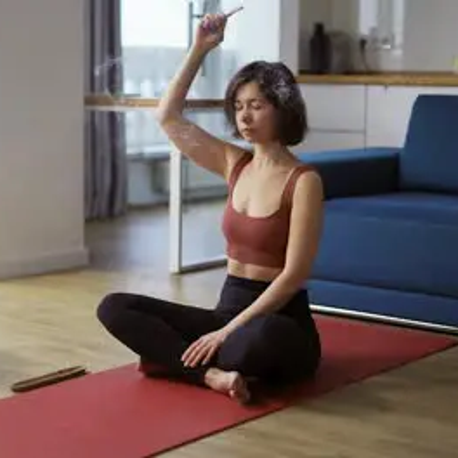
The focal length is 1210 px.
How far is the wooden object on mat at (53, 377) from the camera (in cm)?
295.6
